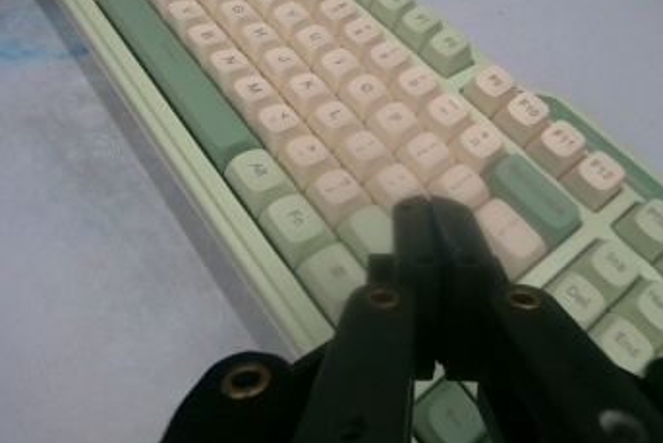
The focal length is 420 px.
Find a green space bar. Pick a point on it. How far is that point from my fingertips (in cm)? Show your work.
Where the fingertips would meet: at (426, 245), depth ~ 11.2 cm
Green space bar: at (225, 138), depth ~ 15.1 cm
Forward = object depth - fingertip depth = 15.1 - 11.2 = 3.9 cm
Right of the fingertips ~ -6.9 cm
Down from the fingertips ~ -3.6 cm
Straight-line distance = sqrt(forward**2 + right**2 + down**2) = sqrt(3.9**2 + (-6.9)**2 + (-3.6)**2) = 8.7 cm
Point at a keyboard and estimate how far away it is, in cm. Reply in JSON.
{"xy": [323, 107], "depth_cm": 16.4}
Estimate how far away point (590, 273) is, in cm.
14.0
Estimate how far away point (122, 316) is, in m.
0.140
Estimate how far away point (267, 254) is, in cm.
13.7
